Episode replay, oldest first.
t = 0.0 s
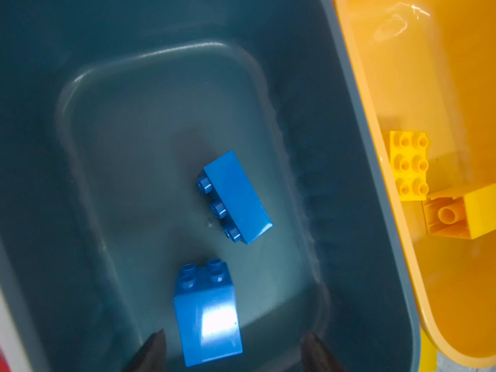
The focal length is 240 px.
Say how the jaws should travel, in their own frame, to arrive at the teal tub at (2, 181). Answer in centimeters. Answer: left by 8.9 cm; up by 5.3 cm; forward by 2.8 cm
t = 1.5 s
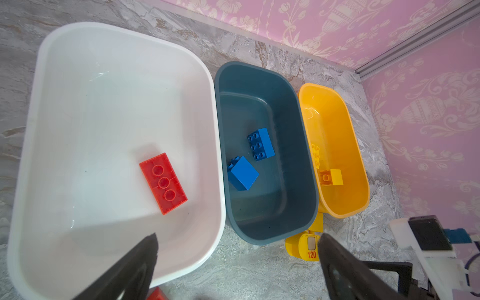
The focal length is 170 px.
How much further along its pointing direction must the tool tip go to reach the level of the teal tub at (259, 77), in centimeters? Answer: 25.1 cm
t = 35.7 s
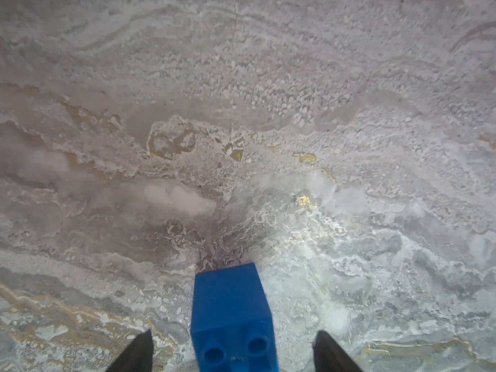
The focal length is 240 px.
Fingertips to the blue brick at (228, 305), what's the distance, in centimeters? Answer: 1.4 cm
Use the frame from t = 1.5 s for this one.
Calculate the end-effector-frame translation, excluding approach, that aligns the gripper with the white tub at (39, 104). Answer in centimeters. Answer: left by 16.2 cm; up by 5.5 cm
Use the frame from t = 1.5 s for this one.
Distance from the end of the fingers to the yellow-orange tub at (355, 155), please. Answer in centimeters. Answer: 38.0 cm
